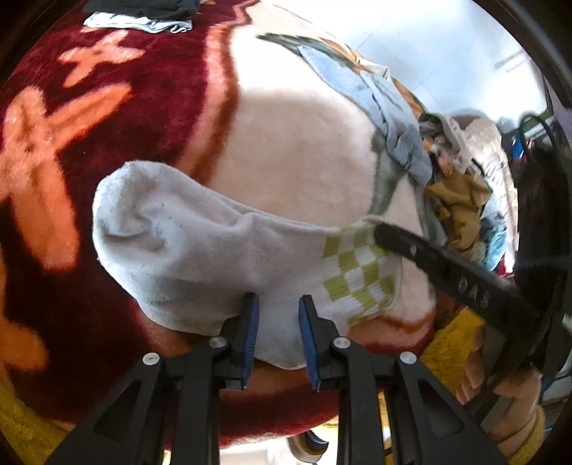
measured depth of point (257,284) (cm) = 12
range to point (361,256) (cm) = 15
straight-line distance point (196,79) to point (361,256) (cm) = 19
